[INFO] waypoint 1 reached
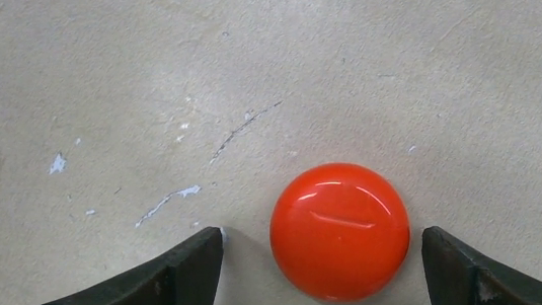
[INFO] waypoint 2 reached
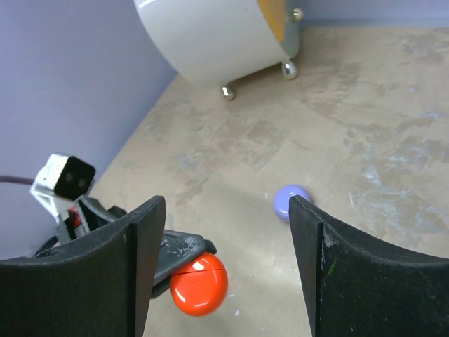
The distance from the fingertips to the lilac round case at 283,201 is 8.7 inches.
